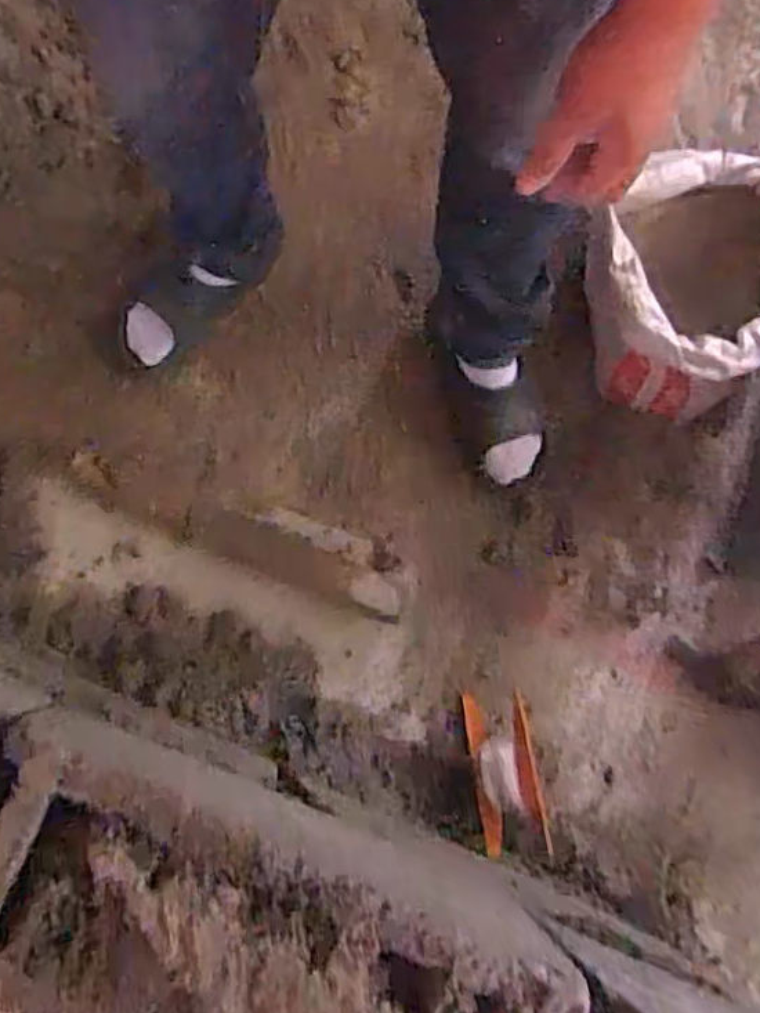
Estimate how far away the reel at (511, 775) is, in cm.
90.4
